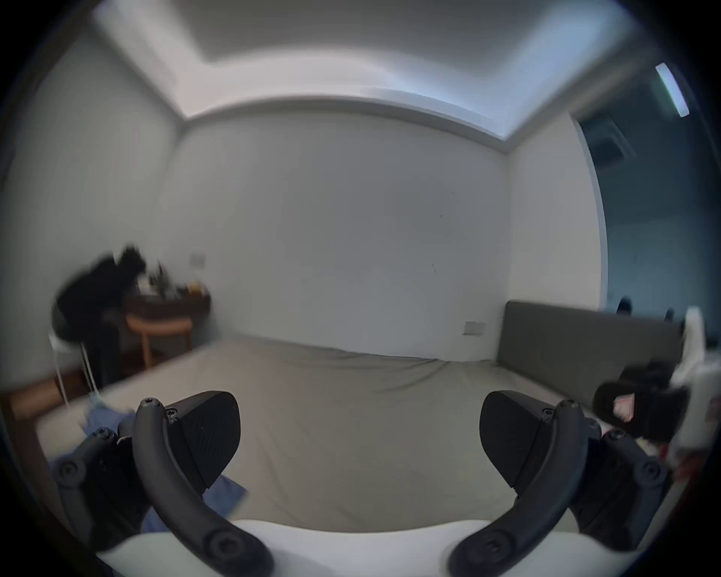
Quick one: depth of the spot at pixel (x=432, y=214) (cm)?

141.6 centimeters

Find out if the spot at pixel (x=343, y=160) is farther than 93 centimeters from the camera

yes

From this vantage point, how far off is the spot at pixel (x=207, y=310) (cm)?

133.0 centimeters

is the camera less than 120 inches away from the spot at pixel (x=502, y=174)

yes

